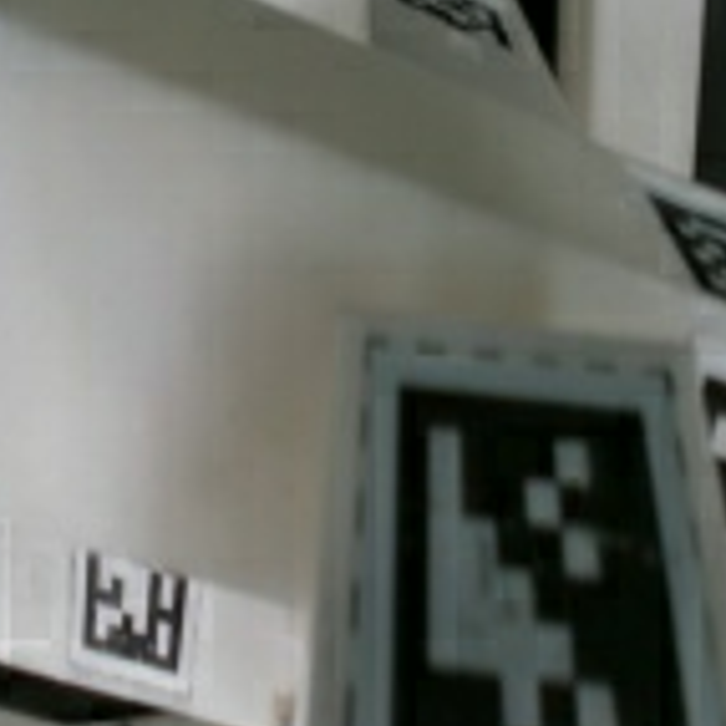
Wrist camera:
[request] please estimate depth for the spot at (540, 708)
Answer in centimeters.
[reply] 5.2 centimeters.
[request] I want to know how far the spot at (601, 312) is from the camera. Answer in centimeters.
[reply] 8.0 centimeters.
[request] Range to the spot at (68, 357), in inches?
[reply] 3.2 inches.
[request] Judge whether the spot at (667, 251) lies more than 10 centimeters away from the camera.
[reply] No.
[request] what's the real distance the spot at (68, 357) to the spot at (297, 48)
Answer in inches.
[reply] 1.2 inches.
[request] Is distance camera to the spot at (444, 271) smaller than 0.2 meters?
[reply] Yes.
